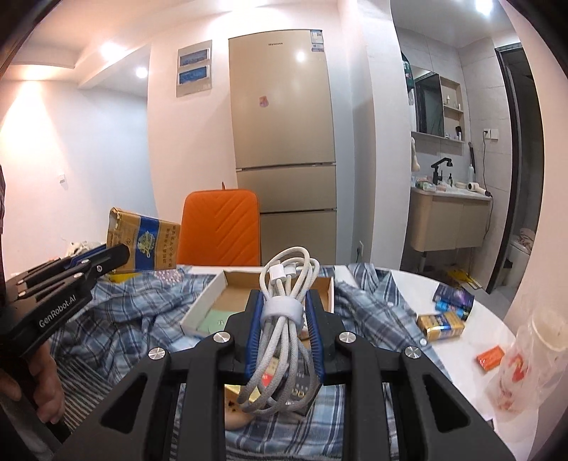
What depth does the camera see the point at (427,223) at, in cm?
Roughly 117.4 cm from the viewpoint.

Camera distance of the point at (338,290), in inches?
Around 15.9 in.

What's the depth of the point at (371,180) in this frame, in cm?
Maybe 118.7 cm.

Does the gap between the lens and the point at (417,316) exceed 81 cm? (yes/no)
No

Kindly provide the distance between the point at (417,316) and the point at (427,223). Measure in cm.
Best guess: 109.2 cm.

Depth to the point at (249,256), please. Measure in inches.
It's 28.4 in away.

